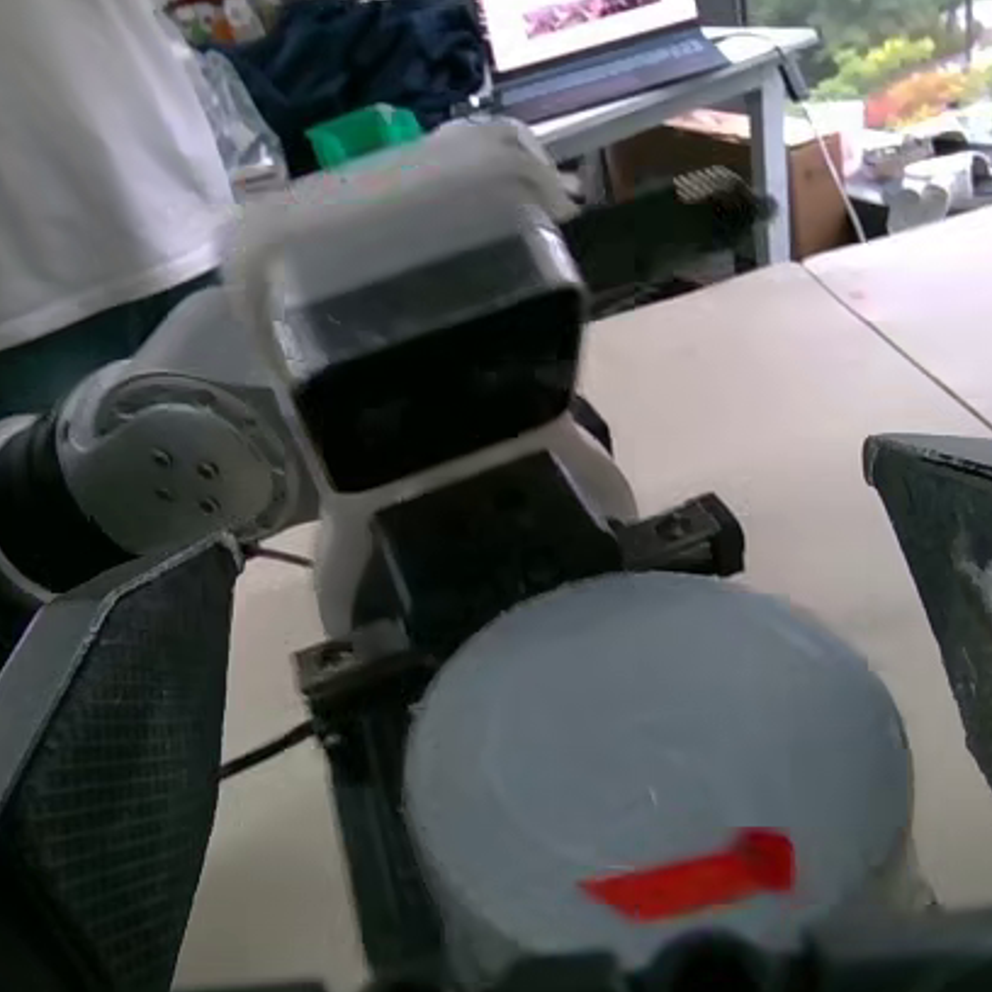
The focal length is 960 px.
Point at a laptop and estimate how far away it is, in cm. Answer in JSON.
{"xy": [589, 20], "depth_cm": 137.2}
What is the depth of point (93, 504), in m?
0.251
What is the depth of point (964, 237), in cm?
62.4
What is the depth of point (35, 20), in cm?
89.6
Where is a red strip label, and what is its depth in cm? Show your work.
Pixel: (757, 864)
Opposite edges: (595, 899), (792, 856)
Size in pixels = √((792 − 595)² + (899 − 856)²) = 202 px
Physical size ≈ 1.7 cm
Distance = focal length × physical size ÷ size in pixels = 960 × 1.7 ÷ 202 = 8.1 cm
